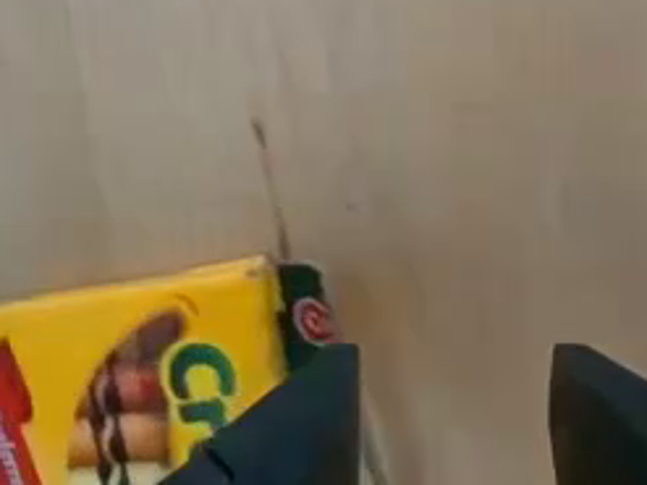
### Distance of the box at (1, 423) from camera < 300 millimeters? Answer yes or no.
yes

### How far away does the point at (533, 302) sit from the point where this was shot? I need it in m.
0.121 meters

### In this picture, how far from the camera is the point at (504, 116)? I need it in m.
0.117 meters

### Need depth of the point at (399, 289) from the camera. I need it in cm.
12.5 centimeters

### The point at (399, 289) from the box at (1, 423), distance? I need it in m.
0.063 meters

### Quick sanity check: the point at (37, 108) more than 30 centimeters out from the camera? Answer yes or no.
no

